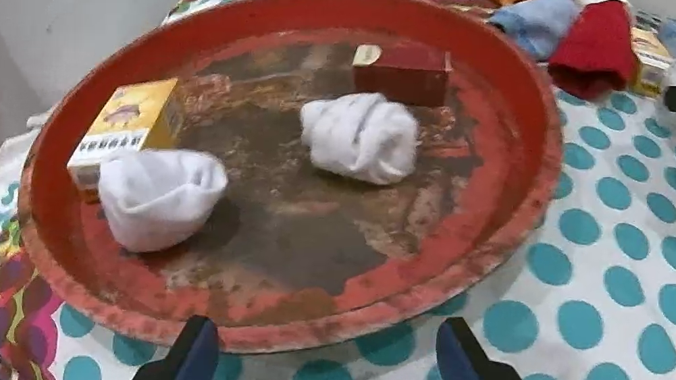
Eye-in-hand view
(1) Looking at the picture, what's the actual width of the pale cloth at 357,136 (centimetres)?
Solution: 5.9 centimetres
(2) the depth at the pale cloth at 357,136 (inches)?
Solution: 8.1 inches
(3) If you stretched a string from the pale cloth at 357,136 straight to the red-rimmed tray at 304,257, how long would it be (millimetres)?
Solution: 66 millimetres
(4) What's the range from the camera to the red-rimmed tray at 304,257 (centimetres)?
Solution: 19.1 centimetres
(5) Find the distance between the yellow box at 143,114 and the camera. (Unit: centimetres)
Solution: 23.5 centimetres
